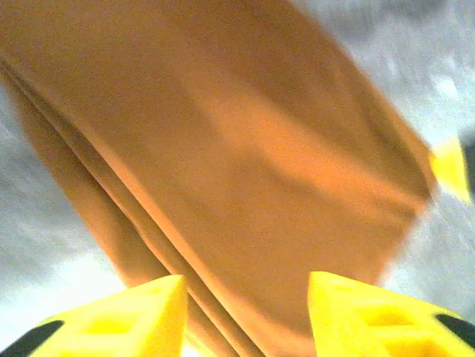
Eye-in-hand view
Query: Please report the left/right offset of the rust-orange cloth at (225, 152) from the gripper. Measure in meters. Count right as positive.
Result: -0.016
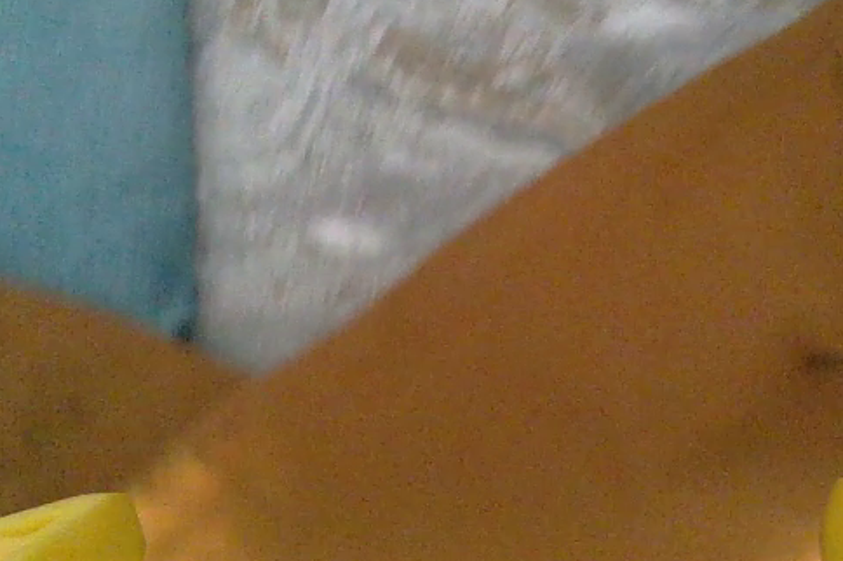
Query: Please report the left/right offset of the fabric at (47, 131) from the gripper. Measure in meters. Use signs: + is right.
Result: -0.172
